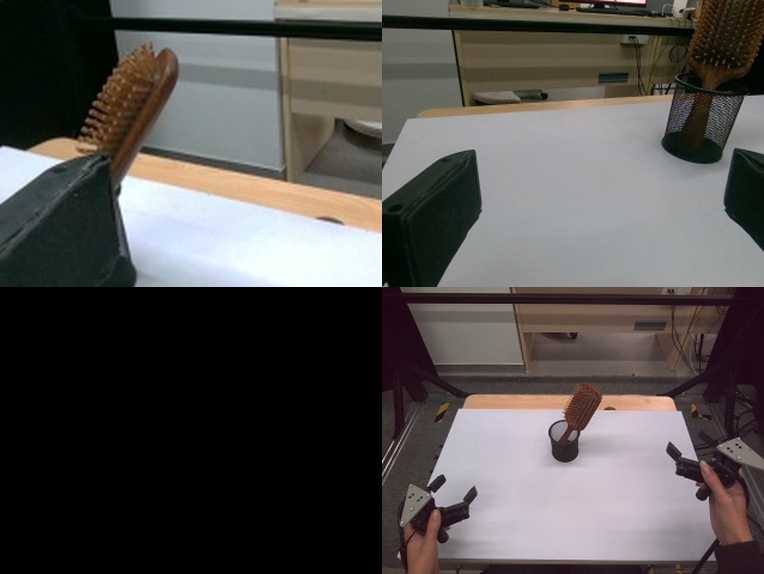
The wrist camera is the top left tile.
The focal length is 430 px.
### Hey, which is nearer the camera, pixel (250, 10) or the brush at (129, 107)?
brush at (129, 107)

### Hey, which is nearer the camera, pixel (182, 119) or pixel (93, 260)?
pixel (93, 260)

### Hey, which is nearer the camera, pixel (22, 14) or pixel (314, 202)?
pixel (314, 202)

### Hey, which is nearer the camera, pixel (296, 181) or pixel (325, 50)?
pixel (325, 50)

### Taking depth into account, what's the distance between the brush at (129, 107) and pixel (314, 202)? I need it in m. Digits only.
0.30

